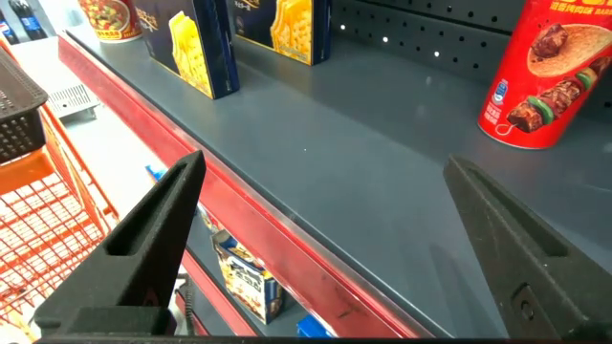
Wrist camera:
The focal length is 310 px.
Does the gap between the lens and pixel (132, 194) exceed 50 in?
yes
Check the photo: how much farther is pixel (83, 115) than pixel (571, 70)?
~68 in
Between pixel (315, 229) and pixel (182, 121), how much farther out is the latter?
~4 in
From the camera's point of view, which is nearer: pixel (337, 251) or pixel (220, 180)?
pixel (337, 251)
I'm wondering how far pixel (220, 180) is from pixel (337, 251).
~4 in
How far are pixel (315, 229) and pixel (83, 115) from each other?
~90 in
Distance between pixel (571, 70) and pixel (132, 194) please
~66 in
